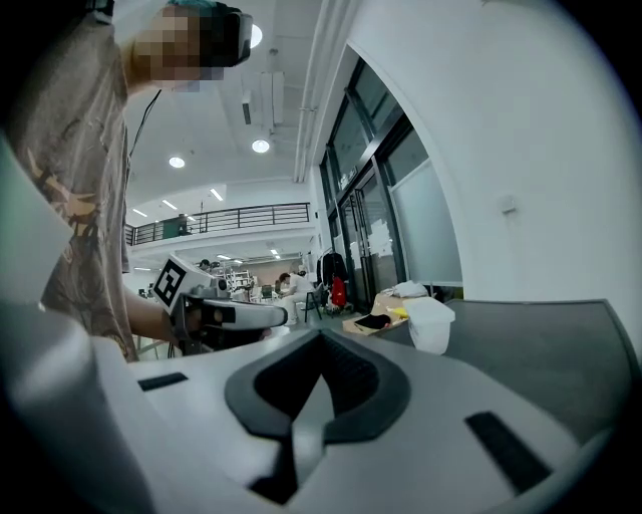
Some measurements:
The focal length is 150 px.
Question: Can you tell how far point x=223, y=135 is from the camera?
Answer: 3.74 meters.

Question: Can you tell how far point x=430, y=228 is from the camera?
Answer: 1.34 meters.

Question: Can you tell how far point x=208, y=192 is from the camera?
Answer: 5.33 meters.

